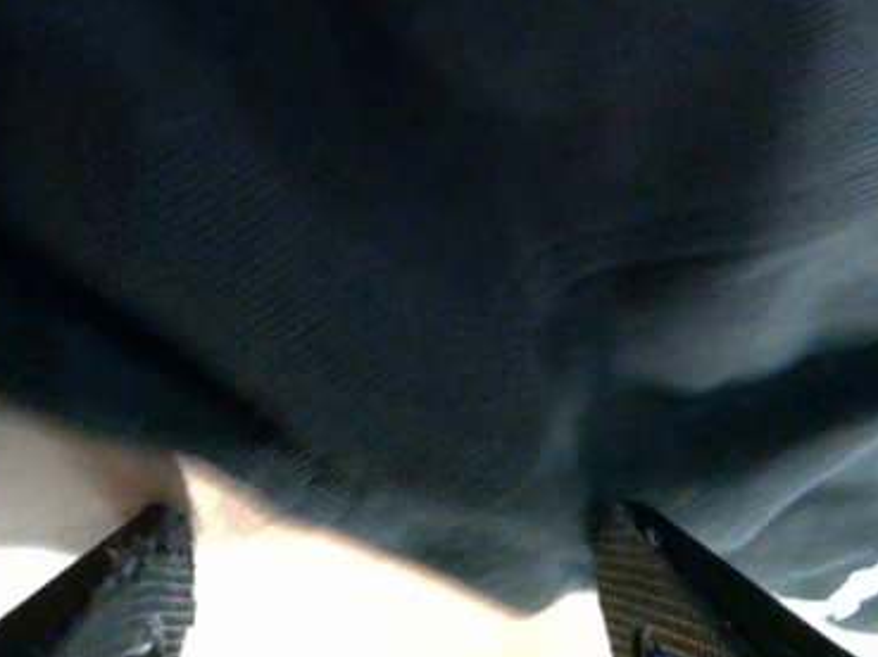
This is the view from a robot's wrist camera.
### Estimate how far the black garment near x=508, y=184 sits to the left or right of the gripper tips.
right 1.4 cm

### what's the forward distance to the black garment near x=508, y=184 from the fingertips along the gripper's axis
1.4 cm

